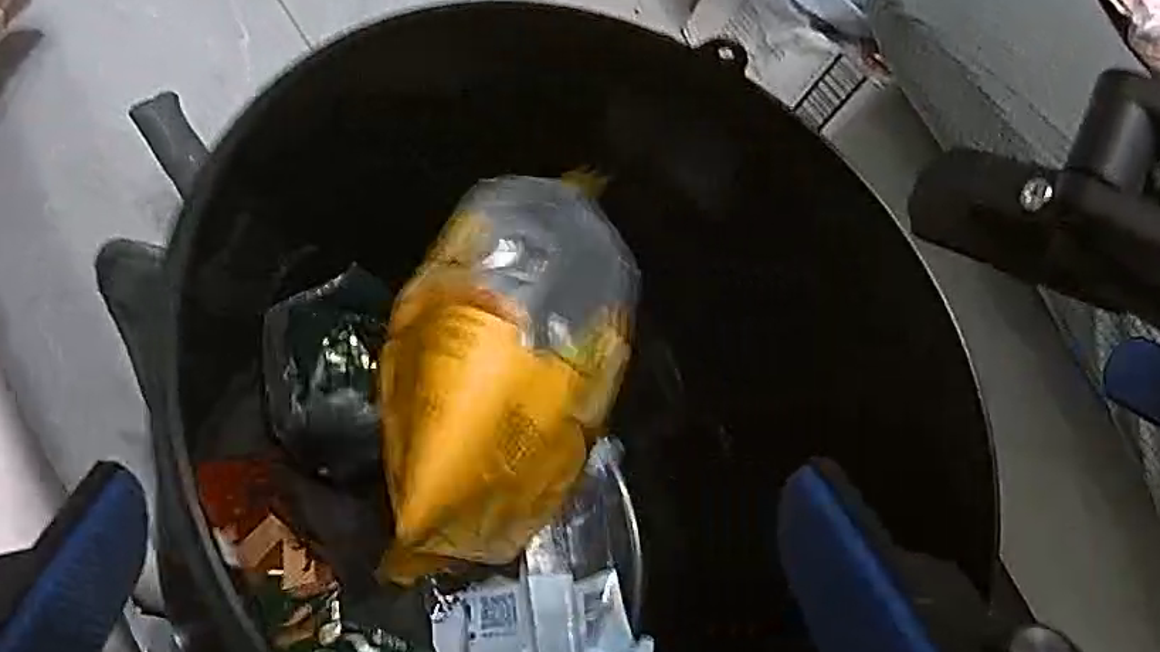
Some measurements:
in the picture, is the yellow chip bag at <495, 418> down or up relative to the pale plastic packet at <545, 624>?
up
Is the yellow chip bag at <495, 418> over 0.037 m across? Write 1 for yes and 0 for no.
1
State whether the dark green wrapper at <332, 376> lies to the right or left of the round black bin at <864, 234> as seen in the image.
left
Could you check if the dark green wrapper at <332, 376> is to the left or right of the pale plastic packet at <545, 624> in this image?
left
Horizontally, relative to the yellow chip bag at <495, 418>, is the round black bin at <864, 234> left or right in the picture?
right
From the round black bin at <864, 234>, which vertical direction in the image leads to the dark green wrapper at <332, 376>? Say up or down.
down
